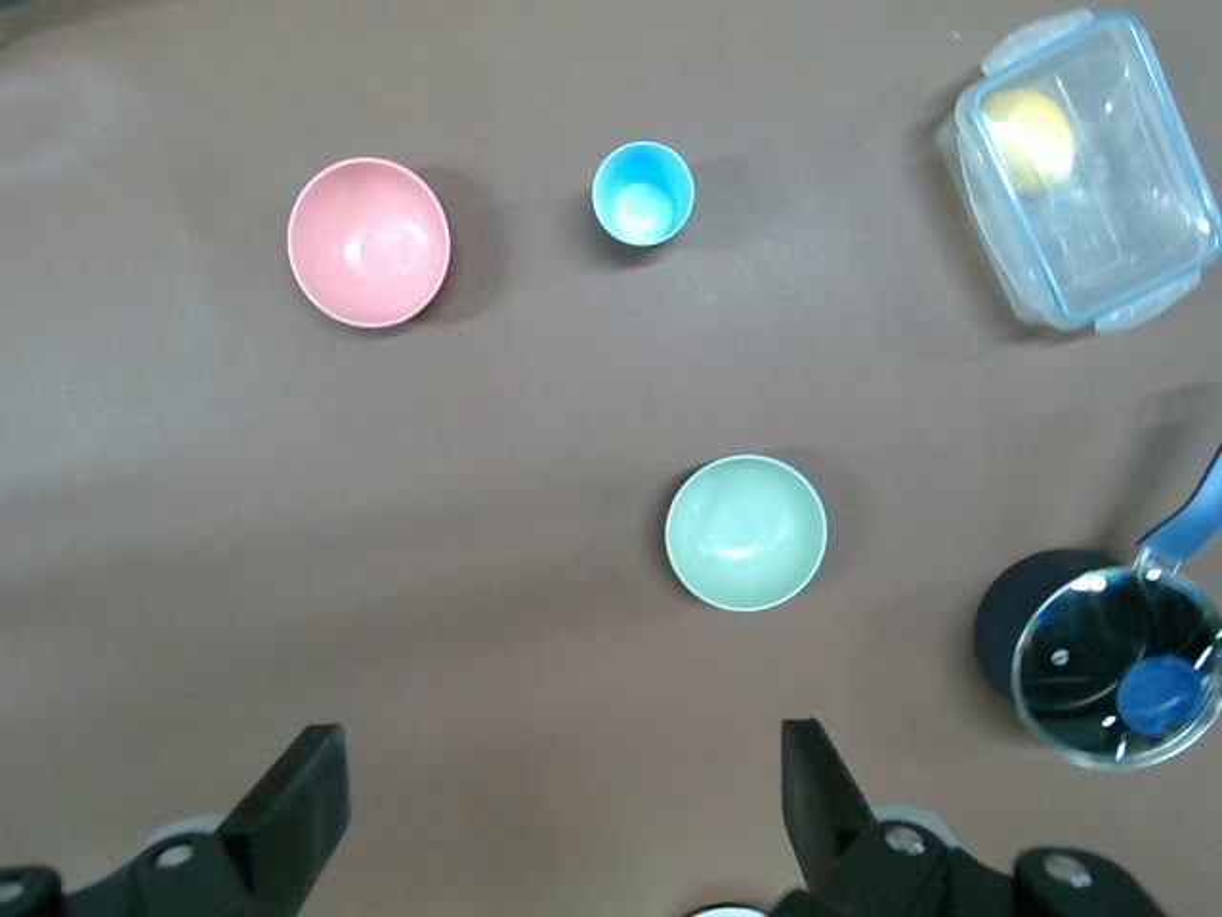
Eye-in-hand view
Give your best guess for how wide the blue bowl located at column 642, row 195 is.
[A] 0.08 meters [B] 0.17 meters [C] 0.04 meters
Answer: [A]
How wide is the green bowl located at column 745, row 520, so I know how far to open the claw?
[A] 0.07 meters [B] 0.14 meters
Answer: [B]
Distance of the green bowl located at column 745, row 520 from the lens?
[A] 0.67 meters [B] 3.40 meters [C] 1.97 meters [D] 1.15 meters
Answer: [A]
